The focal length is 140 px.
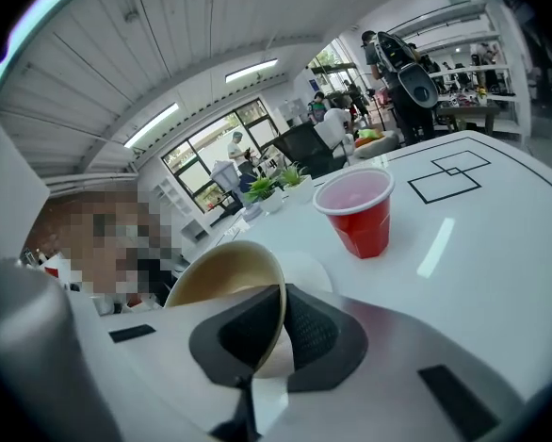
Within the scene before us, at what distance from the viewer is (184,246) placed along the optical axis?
3.397 meters

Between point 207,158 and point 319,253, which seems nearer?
point 319,253

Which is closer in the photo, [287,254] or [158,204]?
[287,254]

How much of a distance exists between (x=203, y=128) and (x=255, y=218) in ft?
14.547

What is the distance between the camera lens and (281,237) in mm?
260

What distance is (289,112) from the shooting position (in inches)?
137.18

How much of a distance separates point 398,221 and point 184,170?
4643 millimetres

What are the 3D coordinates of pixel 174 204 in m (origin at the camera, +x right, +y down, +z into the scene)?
(-2.672, -0.428, 3.308)

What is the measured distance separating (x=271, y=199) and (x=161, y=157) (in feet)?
15.150

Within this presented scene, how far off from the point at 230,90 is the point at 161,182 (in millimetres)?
3007

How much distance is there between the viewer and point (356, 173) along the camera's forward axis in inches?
5.22

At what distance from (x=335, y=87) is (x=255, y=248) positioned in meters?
6.702

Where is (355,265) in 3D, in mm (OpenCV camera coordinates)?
(86, 49, 139)

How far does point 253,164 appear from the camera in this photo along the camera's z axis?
297.4 centimetres

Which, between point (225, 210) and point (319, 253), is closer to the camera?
point (319, 253)

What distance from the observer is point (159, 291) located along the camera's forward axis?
4.156 ft

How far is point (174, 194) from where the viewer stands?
3.254 metres

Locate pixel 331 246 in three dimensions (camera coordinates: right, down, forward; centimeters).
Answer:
(7.3, 3.4, 18.0)

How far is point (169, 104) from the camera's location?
6.325 ft

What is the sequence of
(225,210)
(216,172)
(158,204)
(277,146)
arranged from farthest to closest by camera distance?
1. (158,204)
2. (225,210)
3. (277,146)
4. (216,172)

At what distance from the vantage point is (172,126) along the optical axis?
2.799 m

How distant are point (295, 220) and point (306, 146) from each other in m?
1.183

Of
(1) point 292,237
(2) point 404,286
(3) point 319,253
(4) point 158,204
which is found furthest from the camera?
(4) point 158,204
